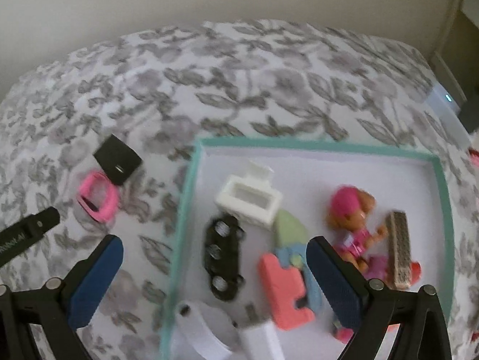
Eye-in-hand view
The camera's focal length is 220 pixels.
The real width of the black toy car at <223, 233> is roughly 30 mm.
Of the pink toy at <101, 214> and the black toy car at <223, 233>, the one farther from the camera is the pink toy.
The distance between the lens and the charger at <259, 339> is 123 mm.
